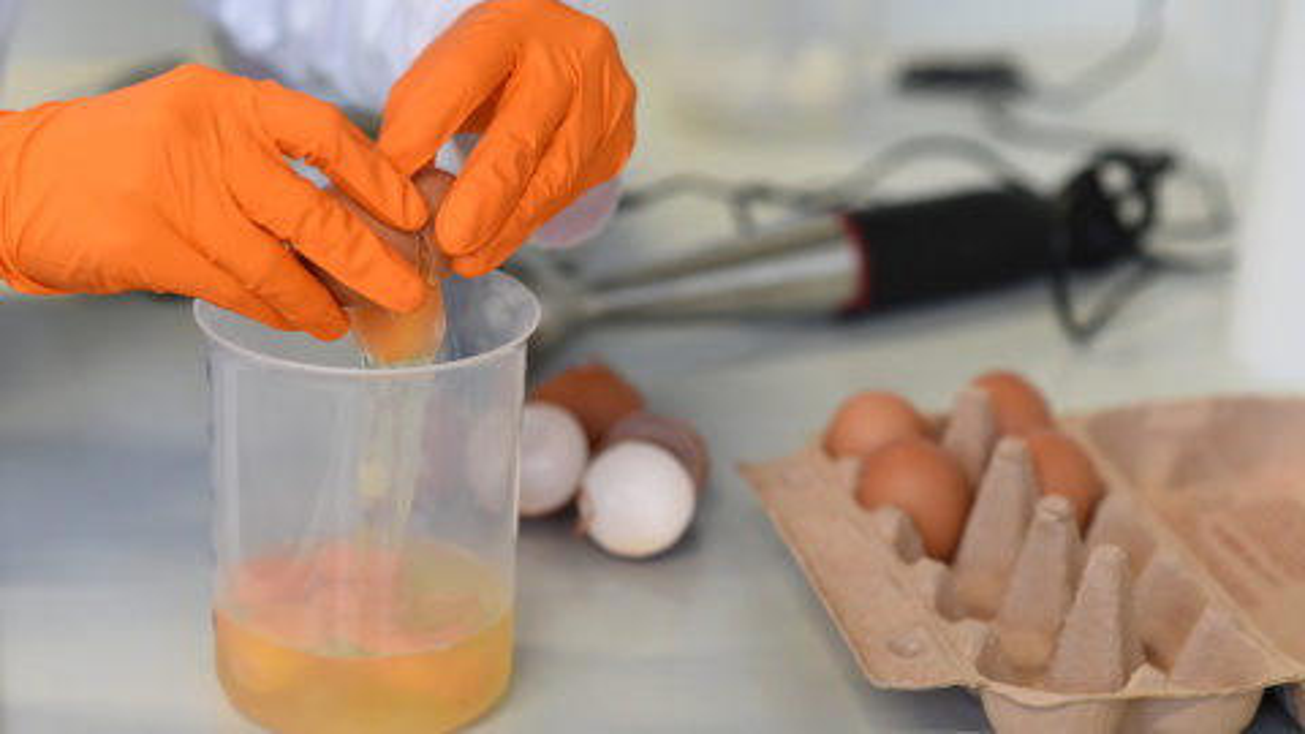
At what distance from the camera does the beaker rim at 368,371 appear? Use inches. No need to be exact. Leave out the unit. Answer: 29
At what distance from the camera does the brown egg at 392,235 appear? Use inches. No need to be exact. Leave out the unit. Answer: 30
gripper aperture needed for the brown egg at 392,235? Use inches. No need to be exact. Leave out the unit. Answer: 2
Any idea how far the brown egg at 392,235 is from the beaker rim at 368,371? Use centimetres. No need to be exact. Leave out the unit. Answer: 5
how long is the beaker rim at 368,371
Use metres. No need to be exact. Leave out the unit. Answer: 0.10
